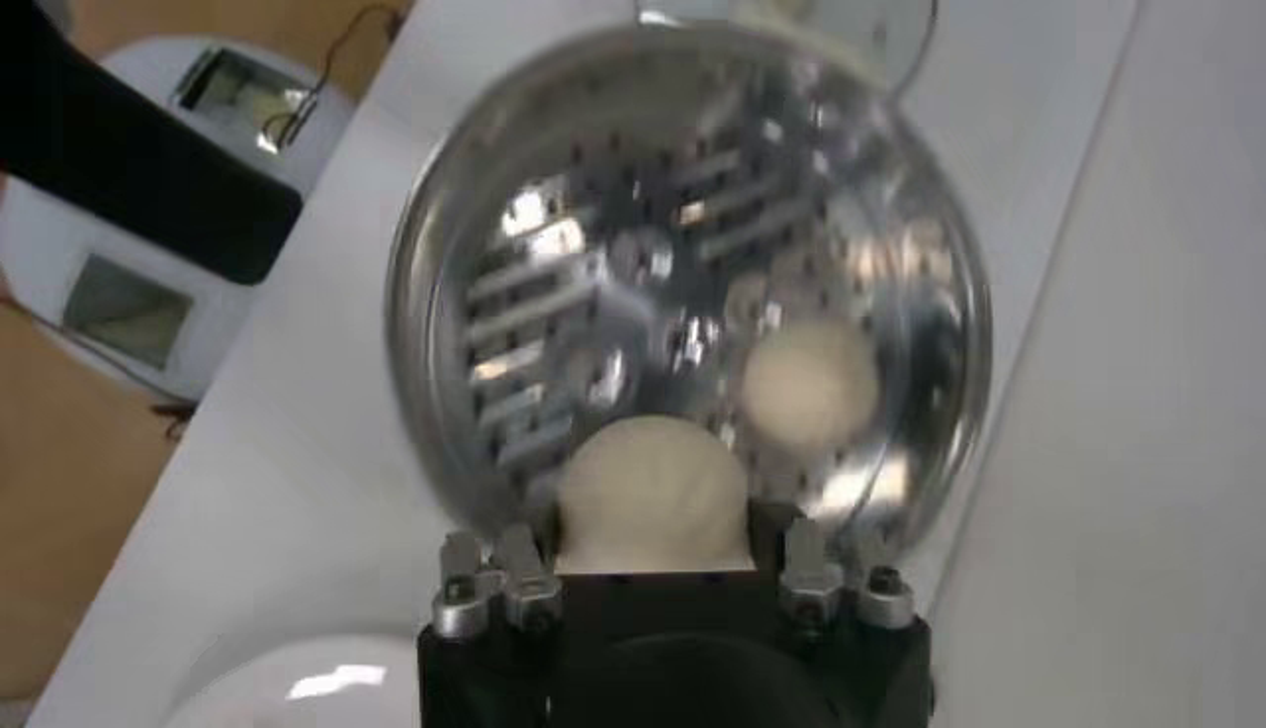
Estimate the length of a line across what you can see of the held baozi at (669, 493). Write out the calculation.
True size: about 6.8 cm
Opposite edges: (559, 496), (747, 492)
Size in pixels = sqrt((747 - 559)^2 + (496 - 492)^2) = 188 px
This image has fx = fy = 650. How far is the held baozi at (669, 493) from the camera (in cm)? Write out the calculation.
Distance from the camera = focal length * true size / size in pixels = 650 * 6.8 / 188 = 23.5 cm
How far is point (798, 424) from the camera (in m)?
0.35
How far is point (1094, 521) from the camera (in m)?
0.56
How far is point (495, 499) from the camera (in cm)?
34.3
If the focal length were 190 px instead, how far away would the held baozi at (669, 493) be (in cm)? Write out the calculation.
Distance from the camera = focal length * true size / size in pixels = 190 * 6.8 / 188 = 6.9 cm
